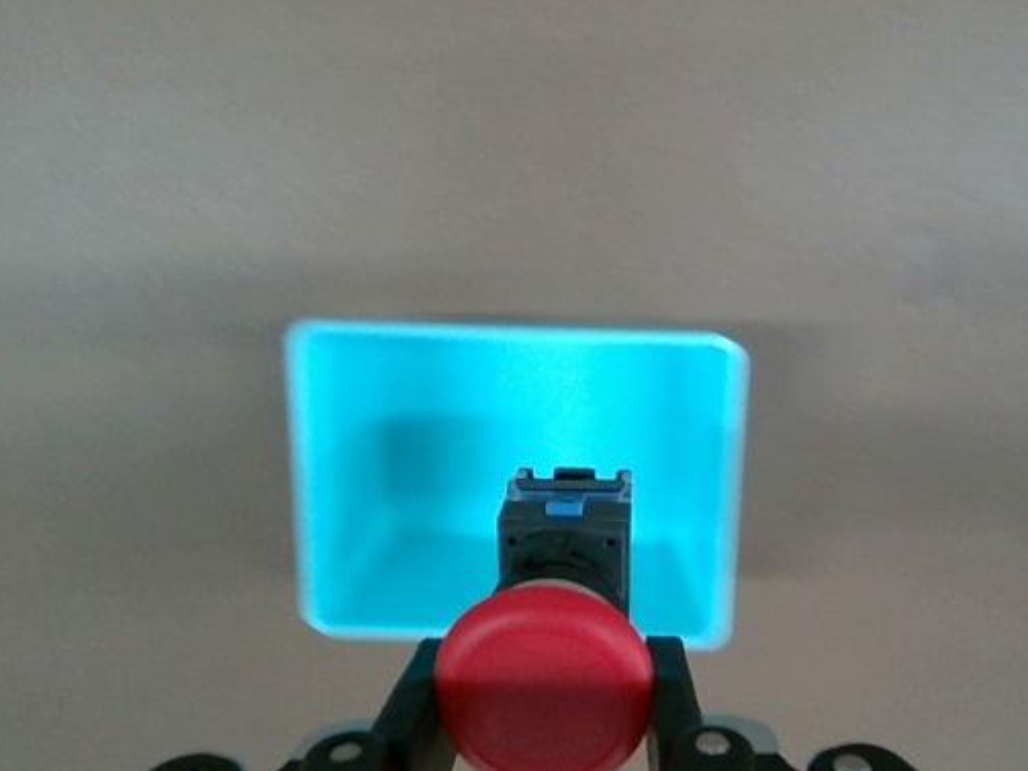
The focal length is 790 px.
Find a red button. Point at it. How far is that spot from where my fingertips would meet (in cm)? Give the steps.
Where the fingertips would meet: at (551, 682), depth ≈ 16.4 cm
Red button: at (542, 669), depth ≈ 13.7 cm
Ahead = object depth − fingertip depth = 13.7 − 16.4 = -2.7 cm
Right of the fingertips ≈ 0.0 cm
Down from the fingertips ≈ -1.3 cm
Total distance = √(ahead² + right² + down²) = √((-2.7)² + 0.0² + (-1.3)²) = 3.0 cm
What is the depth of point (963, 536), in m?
0.341
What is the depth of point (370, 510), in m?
0.327
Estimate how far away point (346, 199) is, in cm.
31.4
